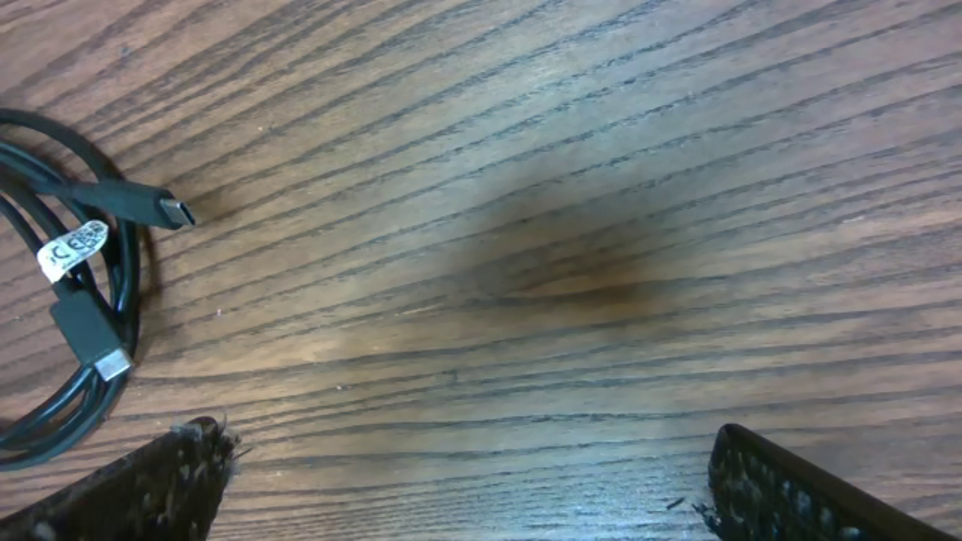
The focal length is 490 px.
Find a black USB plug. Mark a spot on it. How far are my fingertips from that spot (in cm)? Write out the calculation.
Where the fingertips would meet: at (475, 447), depth ≈ 9.5 cm
Black USB plug: at (81, 317), depth ≈ 14.7 cm
Ahead = object depth - fingertip depth = 14.7 - 9.5 = 5.2 cm
Right of the fingertips ≈ -12.0 cm
Down from the fingertips ≈ -2.0 cm
Total distance = sqrt(ahead^2 + right^2 + down^2) = sqrt(5.2^2 + (-12.0)^2 + (-2.0)^2) = 13.2 cm
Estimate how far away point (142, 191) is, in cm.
14.2
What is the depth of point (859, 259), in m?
0.119
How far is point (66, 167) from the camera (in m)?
0.161
